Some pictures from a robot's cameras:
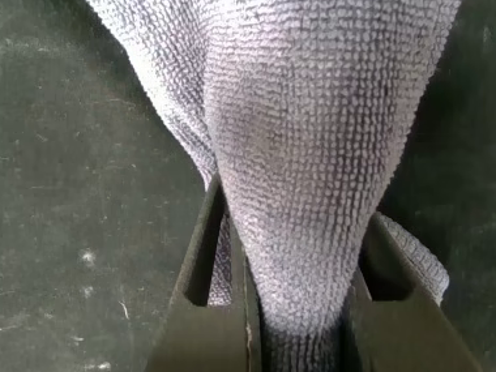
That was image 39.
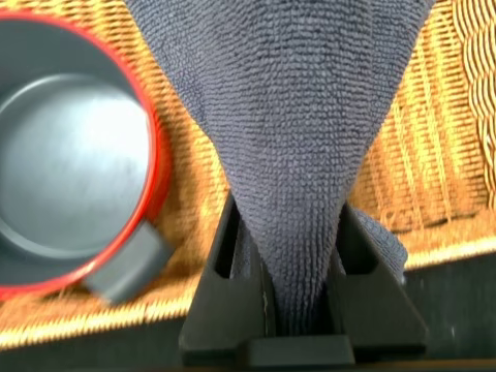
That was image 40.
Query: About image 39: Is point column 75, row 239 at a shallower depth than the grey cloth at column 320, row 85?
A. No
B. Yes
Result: A
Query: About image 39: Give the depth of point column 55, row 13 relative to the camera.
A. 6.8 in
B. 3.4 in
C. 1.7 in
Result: B
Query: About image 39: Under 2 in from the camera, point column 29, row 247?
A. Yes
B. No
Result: B
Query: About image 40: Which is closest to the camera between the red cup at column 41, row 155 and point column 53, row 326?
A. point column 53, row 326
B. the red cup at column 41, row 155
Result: A
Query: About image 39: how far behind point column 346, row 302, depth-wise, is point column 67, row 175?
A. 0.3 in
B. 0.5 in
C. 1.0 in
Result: C
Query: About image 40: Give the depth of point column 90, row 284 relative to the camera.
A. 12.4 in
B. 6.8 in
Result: B
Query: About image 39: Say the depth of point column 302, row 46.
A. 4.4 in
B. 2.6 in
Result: B
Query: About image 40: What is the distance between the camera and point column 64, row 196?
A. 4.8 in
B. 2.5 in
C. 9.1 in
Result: C
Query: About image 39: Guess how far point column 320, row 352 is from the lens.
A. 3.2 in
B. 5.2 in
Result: A
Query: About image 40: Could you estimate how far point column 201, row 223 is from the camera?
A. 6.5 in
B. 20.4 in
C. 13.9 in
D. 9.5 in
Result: D
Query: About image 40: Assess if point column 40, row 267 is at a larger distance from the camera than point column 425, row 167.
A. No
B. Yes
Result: A
